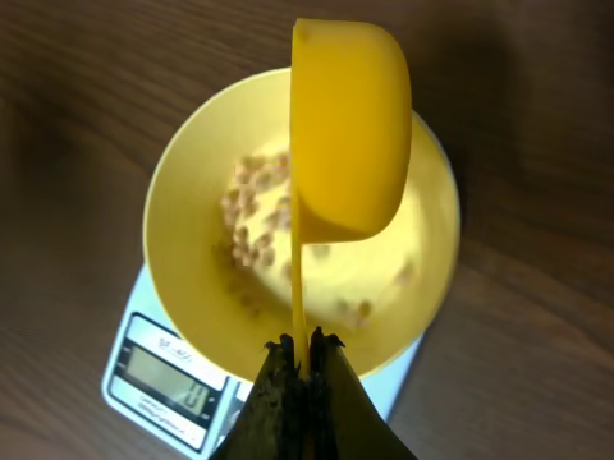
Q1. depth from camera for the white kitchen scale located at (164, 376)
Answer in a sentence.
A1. That's 22.6 centimeters.

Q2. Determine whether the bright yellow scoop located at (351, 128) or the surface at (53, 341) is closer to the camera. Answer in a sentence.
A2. The bright yellow scoop located at (351, 128) is in front.

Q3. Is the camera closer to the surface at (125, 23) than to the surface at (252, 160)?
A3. no

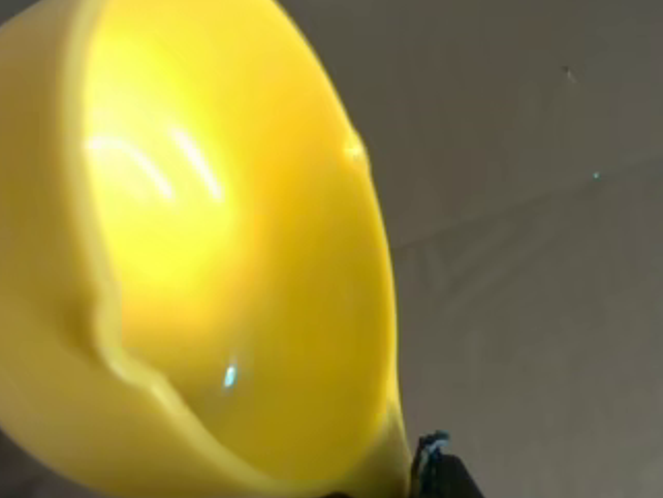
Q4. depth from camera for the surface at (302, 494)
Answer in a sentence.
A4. That's 7.7 centimeters.

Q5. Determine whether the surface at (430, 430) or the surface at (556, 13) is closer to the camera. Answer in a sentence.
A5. The surface at (556, 13) is in front.

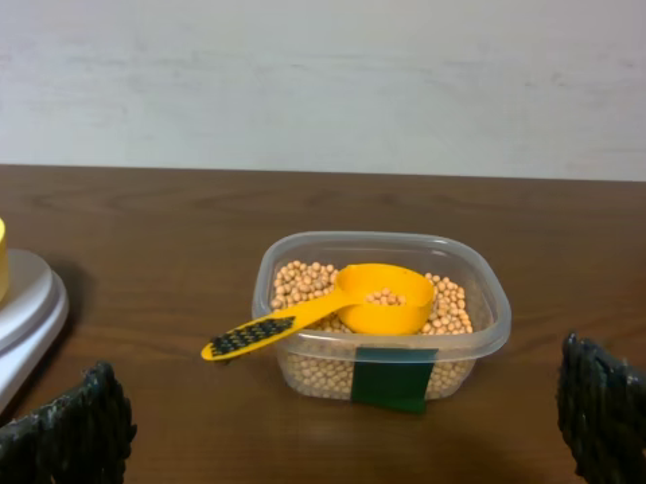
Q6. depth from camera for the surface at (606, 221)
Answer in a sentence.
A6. That's 52.6 centimeters.

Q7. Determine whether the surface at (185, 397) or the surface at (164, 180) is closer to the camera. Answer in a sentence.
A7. The surface at (185, 397) is in front.

